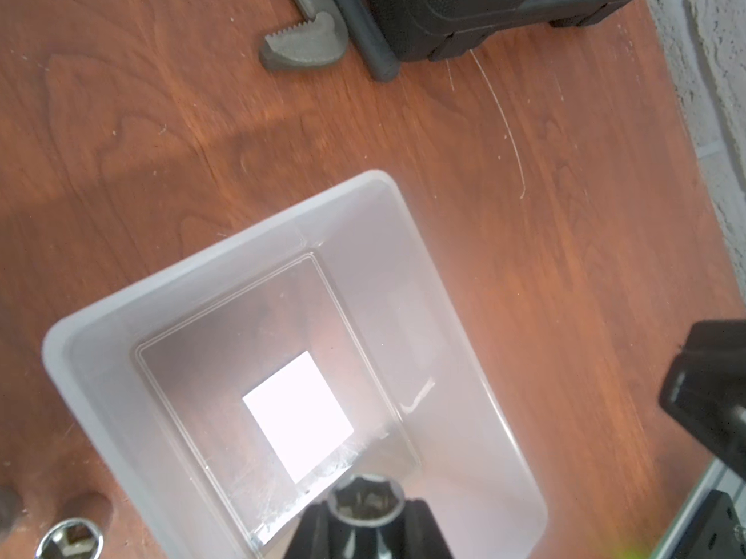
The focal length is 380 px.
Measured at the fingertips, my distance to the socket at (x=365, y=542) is 1.6cm.
